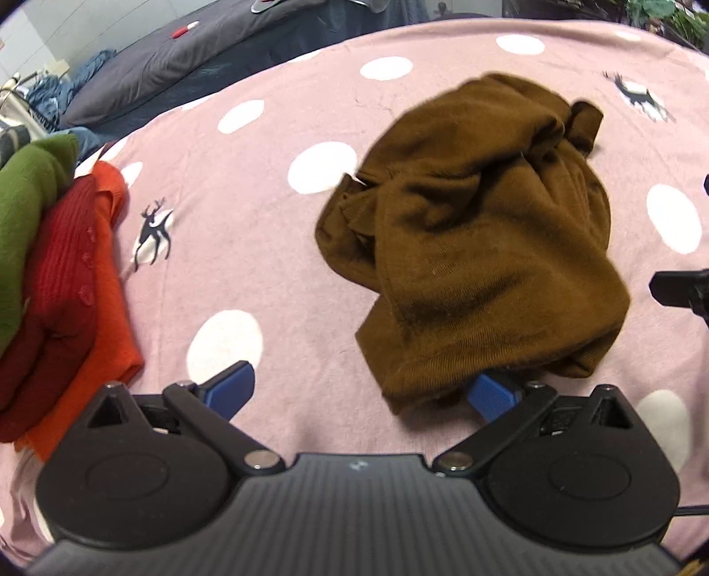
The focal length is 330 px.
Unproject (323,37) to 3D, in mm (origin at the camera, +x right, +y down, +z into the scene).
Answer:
(-91, -661, 671)

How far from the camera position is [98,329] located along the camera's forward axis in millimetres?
245

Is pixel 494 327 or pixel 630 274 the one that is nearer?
pixel 494 327

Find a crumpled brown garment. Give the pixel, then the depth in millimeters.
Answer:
(479, 231), 201 millimeters

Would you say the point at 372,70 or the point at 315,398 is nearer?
the point at 315,398

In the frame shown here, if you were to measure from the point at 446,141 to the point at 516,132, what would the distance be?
0.177ft

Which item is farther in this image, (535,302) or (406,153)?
(406,153)

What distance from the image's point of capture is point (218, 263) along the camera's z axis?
0.286 m

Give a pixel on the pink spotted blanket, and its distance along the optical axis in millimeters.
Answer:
(248, 231), 294 millimeters

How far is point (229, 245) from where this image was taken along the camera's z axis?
29.2 centimetres

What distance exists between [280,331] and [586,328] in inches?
8.13

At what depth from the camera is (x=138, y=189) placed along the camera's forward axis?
382mm

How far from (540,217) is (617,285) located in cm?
6.7

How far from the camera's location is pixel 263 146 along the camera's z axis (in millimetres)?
345

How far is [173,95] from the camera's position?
0.827m

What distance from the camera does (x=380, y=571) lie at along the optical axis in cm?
3.5

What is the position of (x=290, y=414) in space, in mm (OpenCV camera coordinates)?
(-47, 85, 212)

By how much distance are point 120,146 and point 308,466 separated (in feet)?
2.239

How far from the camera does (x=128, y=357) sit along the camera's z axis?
24.8 cm
